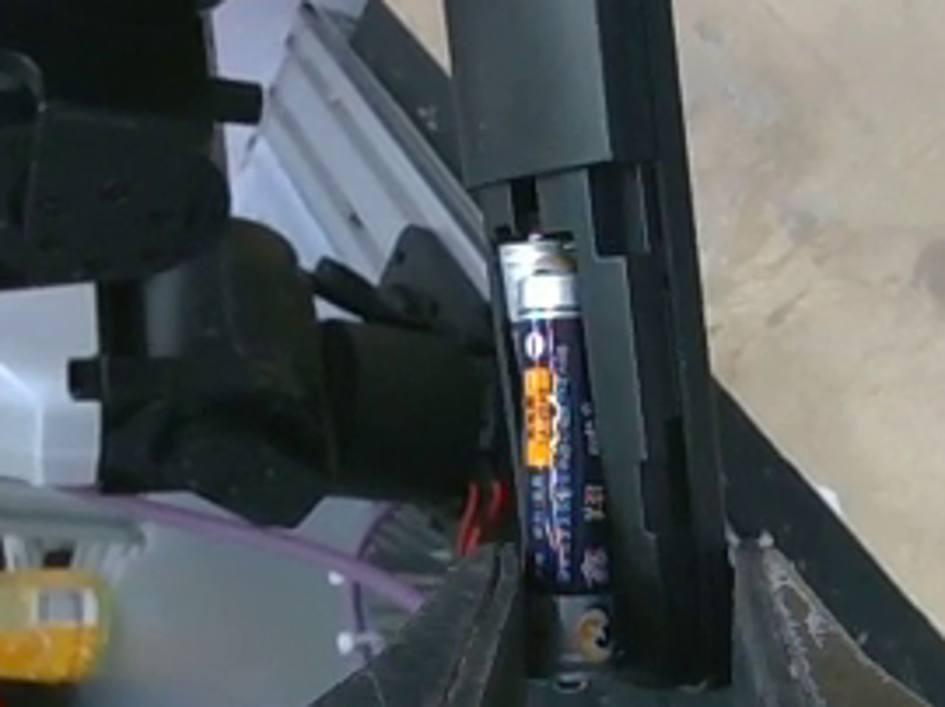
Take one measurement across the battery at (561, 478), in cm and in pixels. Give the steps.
Actual size ≈ 4.3 cm
Edges: (540, 235), (578, 664)
Size in pixels = √((578 − 540)² + (664 − 235)²) = 431 px
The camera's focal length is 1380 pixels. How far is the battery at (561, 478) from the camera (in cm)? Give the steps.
Depth = focal length × actual size / size in pixels = 1380 × 4.3 / 431 = 13.8 cm
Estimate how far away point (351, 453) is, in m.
0.46
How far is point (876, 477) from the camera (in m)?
0.36
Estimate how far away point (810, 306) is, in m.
0.39
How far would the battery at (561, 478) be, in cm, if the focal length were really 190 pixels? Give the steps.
Depth = focal length × actual size / size in pixels = 190 × 4.3 / 431 = 1.9 cm
